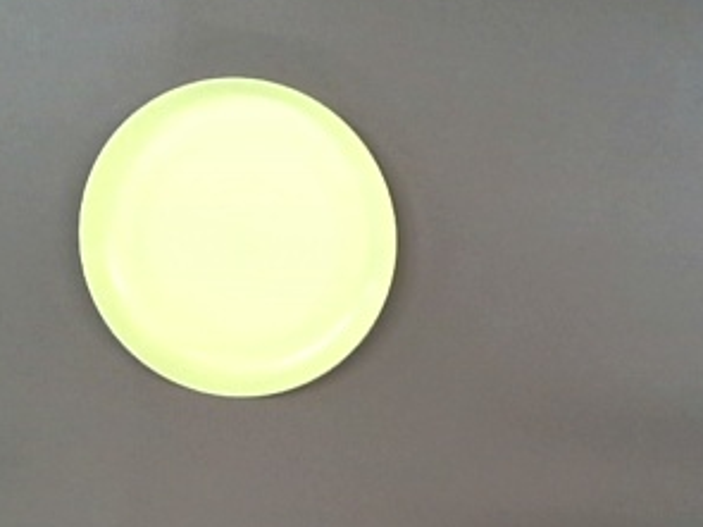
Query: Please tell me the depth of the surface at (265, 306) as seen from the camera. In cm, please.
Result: 56.5 centimetres
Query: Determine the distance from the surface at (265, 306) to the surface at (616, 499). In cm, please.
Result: 25.6 centimetres
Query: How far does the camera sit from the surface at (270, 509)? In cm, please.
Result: 57.9 centimetres
